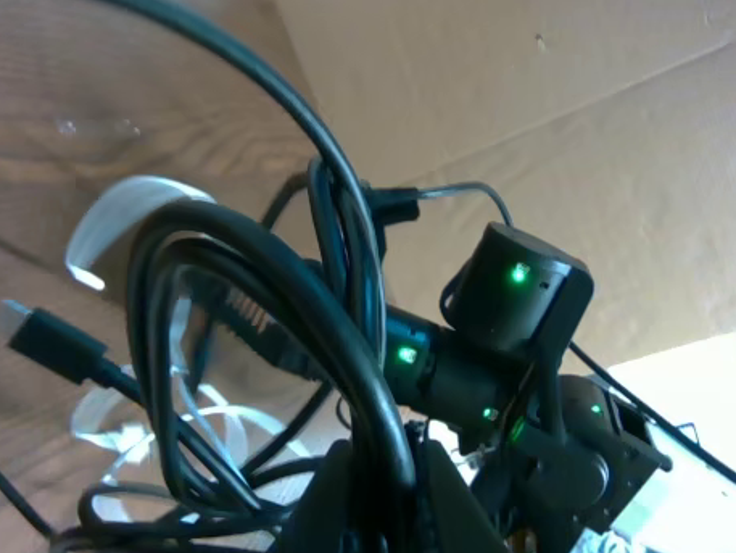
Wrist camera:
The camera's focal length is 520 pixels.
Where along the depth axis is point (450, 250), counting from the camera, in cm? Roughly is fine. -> 87 centimeters.
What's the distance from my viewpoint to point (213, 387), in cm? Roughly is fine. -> 44 centimeters.
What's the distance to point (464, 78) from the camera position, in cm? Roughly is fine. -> 80 centimeters.
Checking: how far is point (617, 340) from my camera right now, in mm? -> 823 millimeters.
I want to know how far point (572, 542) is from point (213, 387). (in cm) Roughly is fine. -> 30 centimeters.
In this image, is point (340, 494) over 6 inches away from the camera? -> Nope.
